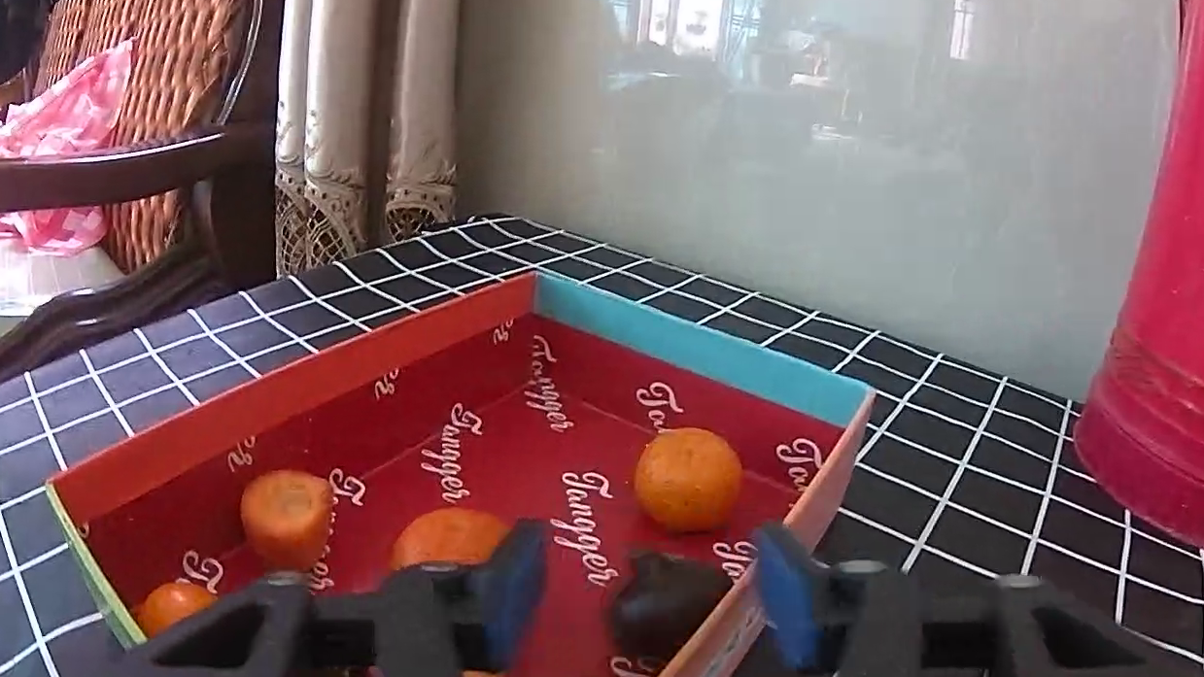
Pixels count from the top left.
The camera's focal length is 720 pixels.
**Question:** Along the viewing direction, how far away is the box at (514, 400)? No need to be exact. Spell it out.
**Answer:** Fourteen inches

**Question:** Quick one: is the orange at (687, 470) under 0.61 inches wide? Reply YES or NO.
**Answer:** NO

